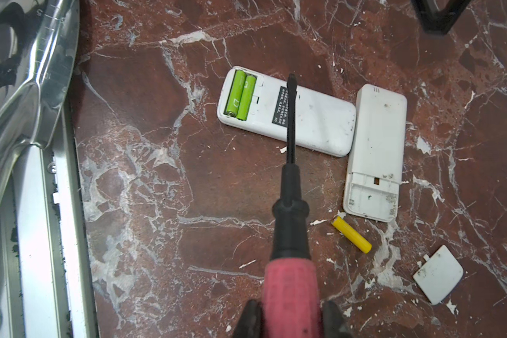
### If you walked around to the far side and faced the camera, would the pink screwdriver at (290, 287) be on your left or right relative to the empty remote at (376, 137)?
Right.

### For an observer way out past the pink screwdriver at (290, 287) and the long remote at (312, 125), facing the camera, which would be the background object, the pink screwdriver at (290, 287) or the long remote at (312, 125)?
The pink screwdriver.

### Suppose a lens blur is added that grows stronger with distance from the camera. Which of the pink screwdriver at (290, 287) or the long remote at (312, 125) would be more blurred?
The long remote.

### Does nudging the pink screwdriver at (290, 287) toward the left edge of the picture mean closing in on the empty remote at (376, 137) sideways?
No.

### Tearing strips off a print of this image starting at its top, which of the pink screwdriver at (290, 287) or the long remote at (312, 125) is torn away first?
The long remote.

